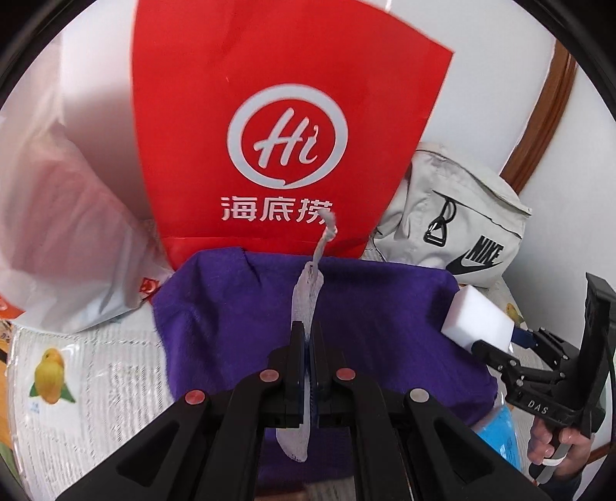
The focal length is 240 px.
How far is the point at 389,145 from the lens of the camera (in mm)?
162

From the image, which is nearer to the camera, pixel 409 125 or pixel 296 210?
pixel 409 125

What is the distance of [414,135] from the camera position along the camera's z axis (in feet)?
0.518

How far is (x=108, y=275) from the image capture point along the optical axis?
0.154 metres

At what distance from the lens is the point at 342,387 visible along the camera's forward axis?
7.2 cm

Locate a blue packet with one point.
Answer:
(500, 435)

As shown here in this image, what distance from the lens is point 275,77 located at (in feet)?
0.356

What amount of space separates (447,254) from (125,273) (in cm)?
37.6

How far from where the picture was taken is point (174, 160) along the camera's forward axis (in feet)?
0.460

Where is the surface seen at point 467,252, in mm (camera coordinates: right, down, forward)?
(228, -21, 274)

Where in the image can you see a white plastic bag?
[57, 239]

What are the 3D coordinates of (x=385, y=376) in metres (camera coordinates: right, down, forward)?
(0.083, 0.112, 0.216)

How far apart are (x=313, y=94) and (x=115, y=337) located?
27.1cm

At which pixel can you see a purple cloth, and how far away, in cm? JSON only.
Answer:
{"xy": [366, 320], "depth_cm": 25.4}

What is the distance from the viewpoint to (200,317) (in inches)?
7.47

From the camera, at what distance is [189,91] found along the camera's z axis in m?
0.103

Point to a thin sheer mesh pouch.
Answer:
[305, 301]

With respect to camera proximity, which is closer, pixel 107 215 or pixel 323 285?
pixel 107 215

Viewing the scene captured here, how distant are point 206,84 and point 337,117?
0.090 metres

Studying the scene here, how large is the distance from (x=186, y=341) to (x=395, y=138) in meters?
0.232

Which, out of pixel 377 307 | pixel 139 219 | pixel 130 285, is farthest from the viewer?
pixel 377 307

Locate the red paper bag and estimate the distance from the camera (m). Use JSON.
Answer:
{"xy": [285, 127], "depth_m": 0.139}
